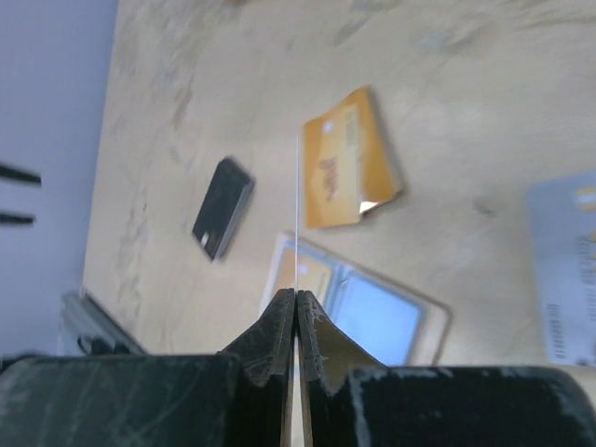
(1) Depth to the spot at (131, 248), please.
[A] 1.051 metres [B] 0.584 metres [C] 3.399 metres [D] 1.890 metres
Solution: [B]
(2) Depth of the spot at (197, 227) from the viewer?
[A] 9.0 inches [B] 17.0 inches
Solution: [B]
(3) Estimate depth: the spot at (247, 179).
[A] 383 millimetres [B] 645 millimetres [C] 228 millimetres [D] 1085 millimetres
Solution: [A]
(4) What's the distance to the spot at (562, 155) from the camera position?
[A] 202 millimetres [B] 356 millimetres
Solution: [A]
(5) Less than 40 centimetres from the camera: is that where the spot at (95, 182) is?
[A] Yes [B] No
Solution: [B]
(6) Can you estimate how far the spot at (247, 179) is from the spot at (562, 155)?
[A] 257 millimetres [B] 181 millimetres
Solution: [A]
